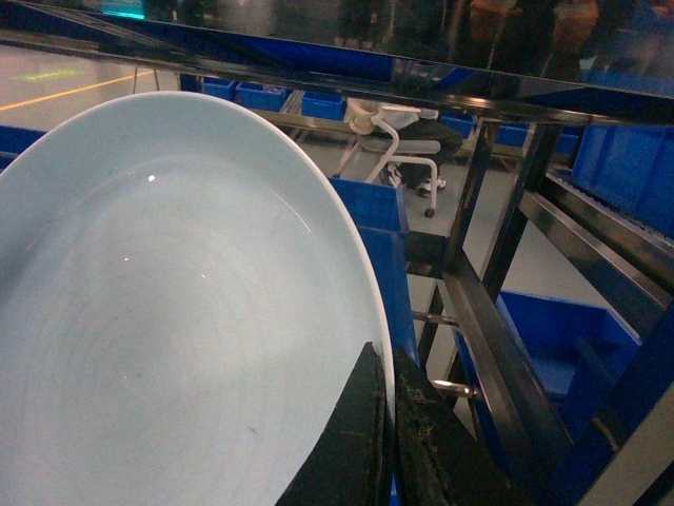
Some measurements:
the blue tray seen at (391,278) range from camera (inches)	18
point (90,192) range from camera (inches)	6
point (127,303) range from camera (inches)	5
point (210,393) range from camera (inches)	5
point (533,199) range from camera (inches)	33
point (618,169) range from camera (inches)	33
